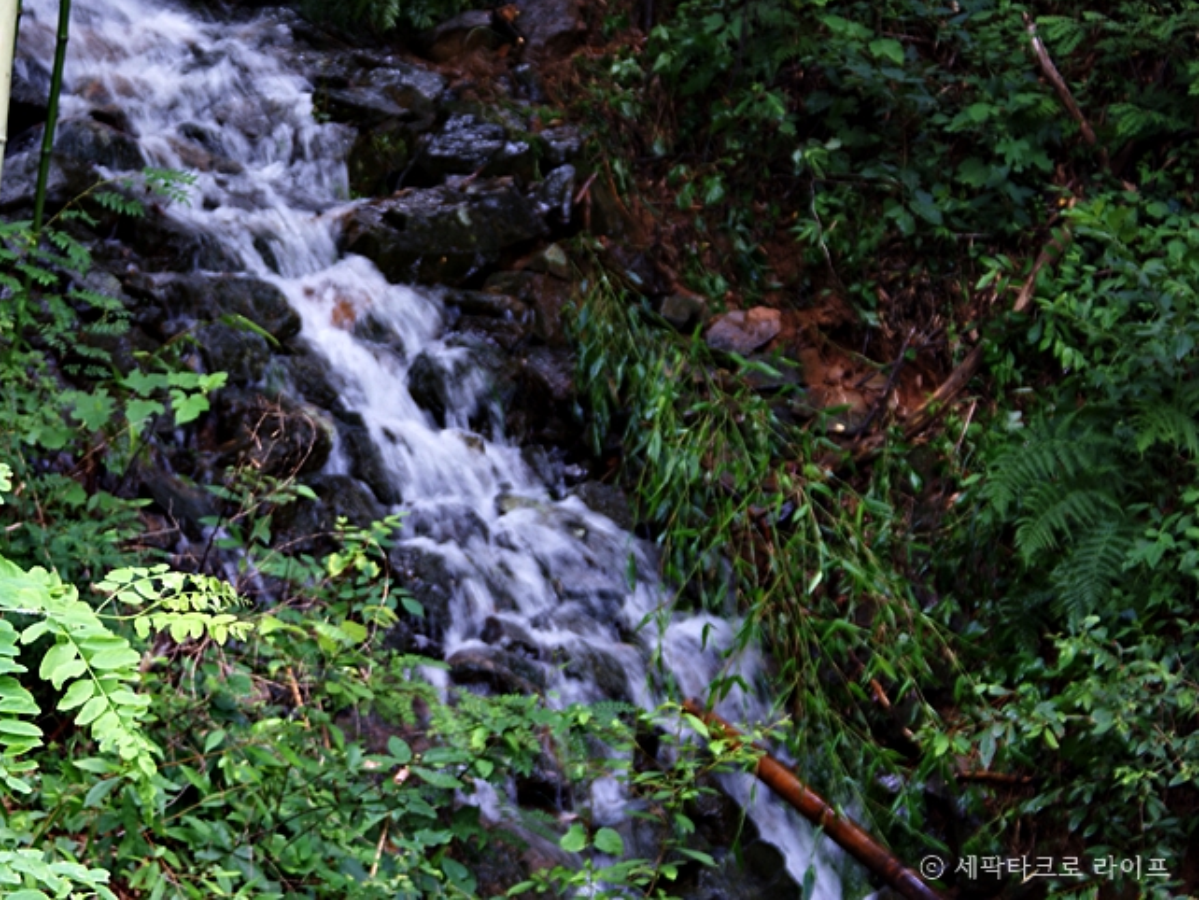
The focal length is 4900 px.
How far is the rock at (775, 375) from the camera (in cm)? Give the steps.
Edges: (744, 380), (797, 365)
Real size ≈ 14.3 cm
Size in pixels = √((797 - 744)² + (380 - 365)²) = 55 px
Distance = focal length × real size / size in pixels = 4900 × 14.3 / 55 = 1274.0 cm
